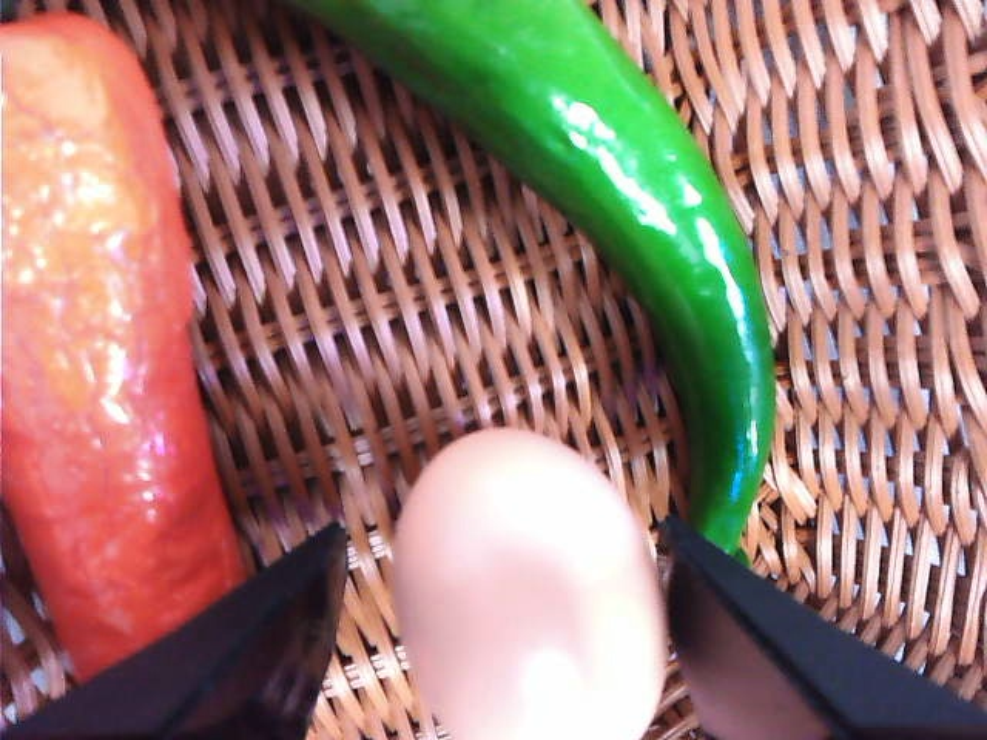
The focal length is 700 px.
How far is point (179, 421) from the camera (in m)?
0.104
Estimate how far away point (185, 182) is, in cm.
12.3
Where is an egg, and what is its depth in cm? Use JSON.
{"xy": [529, 608], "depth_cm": 10.0}
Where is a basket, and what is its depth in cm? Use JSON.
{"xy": [395, 301], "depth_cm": 13.4}
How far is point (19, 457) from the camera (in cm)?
9.5
